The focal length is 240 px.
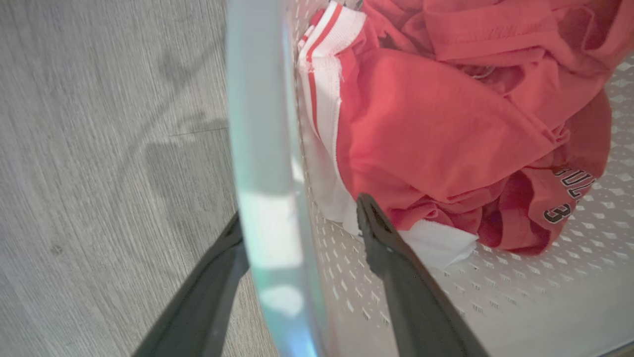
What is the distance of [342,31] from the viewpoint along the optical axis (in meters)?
0.14

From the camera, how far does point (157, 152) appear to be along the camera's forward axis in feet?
0.64

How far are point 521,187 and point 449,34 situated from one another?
128mm

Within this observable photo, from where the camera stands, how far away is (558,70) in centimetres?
14.6

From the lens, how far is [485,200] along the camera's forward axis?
174 millimetres

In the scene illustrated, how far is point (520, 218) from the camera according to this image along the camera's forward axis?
0.17 meters

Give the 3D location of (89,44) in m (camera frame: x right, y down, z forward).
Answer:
(-0.166, -0.093, 0.169)

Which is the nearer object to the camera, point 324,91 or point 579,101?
point 324,91

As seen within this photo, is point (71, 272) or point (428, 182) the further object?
point (71, 272)

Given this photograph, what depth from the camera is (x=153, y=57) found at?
178 millimetres

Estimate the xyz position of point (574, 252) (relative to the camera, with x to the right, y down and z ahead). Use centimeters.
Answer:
(17.6, 5.5, 15.4)

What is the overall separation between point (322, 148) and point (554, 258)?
17.5 cm

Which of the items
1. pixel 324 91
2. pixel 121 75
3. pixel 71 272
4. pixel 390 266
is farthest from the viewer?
pixel 71 272

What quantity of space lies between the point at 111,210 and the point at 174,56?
13.9 cm

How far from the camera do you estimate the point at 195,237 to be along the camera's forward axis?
0.716 ft

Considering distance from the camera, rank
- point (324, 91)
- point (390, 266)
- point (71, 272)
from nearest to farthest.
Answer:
point (390, 266), point (324, 91), point (71, 272)

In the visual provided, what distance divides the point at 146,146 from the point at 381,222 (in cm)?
19.6

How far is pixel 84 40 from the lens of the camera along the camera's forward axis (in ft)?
0.55

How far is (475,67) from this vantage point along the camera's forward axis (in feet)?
0.49

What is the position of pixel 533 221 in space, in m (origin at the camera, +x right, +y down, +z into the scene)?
(0.161, 0.037, 0.172)

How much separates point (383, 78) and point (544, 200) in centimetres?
15.0

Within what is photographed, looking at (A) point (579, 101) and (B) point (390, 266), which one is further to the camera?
(A) point (579, 101)

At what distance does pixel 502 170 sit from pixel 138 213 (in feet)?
0.92
